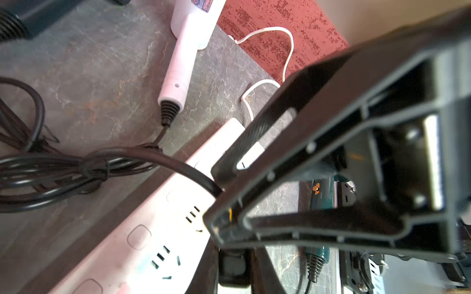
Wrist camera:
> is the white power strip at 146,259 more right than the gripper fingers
no
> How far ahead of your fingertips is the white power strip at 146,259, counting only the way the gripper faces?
Looks like 19 mm.
